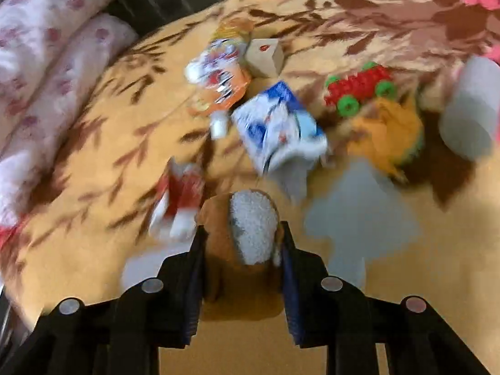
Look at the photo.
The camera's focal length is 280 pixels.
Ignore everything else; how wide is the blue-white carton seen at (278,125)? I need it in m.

0.056 m

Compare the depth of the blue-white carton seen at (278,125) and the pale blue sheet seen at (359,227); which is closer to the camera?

the pale blue sheet

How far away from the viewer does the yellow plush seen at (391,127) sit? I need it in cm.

18.7 cm

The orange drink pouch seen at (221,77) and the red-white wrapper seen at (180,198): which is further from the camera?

the orange drink pouch

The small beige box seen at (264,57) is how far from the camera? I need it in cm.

29.3 cm

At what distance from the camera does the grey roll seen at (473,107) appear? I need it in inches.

5.7 in

